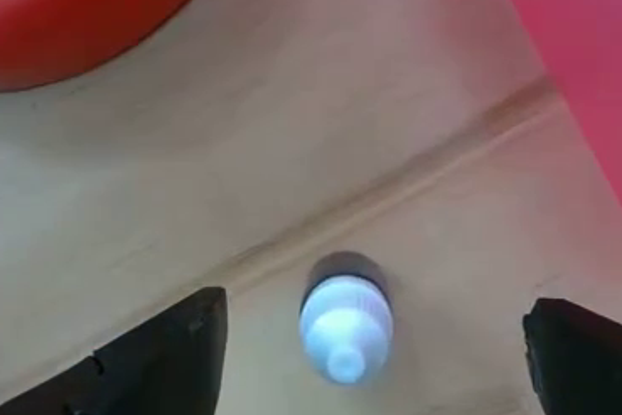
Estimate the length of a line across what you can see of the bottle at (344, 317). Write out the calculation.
Real span ~ 2.0 cm
Edges: (300, 317), (391, 317)
Span in pixels = 391 - 300 = 91 px
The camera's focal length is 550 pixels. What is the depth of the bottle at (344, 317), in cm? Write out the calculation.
Distance from the camera = focal length * real span / span in pixels = 550 * 2.0 / 91 = 12.1 cm
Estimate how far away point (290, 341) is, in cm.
13.6
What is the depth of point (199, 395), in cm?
8.8
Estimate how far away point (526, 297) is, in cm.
13.2
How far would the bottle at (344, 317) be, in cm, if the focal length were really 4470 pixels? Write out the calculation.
Distance from the camera = focal length * real span / span in pixels = 4470 * 2.0 / 91 = 98.2 cm
